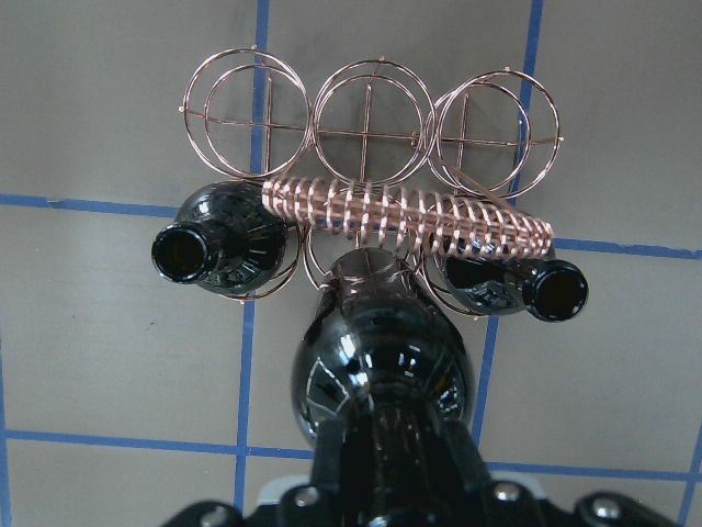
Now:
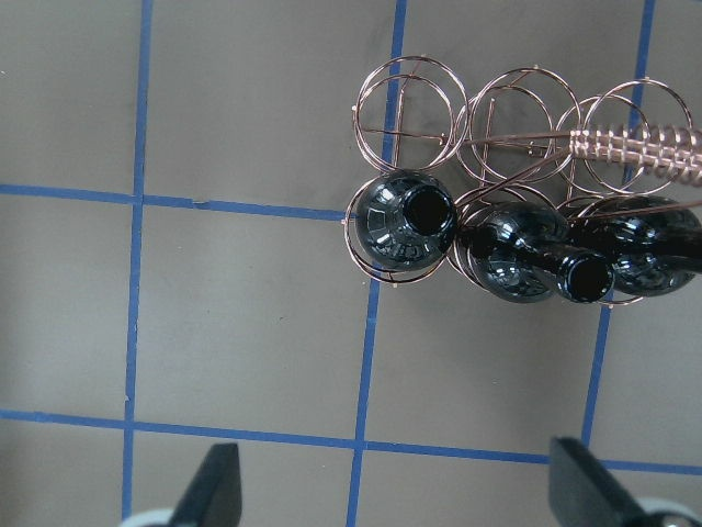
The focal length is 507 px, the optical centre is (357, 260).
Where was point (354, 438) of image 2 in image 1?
[236, 444]
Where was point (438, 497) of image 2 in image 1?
hidden
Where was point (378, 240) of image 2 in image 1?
hidden
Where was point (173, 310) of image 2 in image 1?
[36, 315]
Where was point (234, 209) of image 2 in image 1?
[93, 208]
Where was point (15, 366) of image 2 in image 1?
out of view
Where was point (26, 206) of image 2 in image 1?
out of view
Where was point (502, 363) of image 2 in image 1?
hidden
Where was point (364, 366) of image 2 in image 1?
[243, 371]
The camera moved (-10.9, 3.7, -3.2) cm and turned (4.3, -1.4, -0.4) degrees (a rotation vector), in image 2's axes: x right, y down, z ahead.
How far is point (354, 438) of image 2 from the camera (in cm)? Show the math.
In image 1: (236, 444)
Lens distortion: small
With the camera's turn undone = (236, 444) rotated by (-4.3, 1.4, 0.4) degrees = (244, 486)
Disparity in x = 244 − 354 = -110 px
Pixels from centre = 244 − 357 = -113 px
Depth = (focal length × move right − pixels from centre × move ahead) / disparity = (507 × (-10.9) − (-113) × (-3.2)) / (-110) = (-5526.3 − 361.6) / (-110) = -5887.9 / (-110) = 53.5 cm
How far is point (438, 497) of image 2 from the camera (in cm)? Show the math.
In image 1: hidden, so can't triangulate
Depth ≈ 54.6 cm
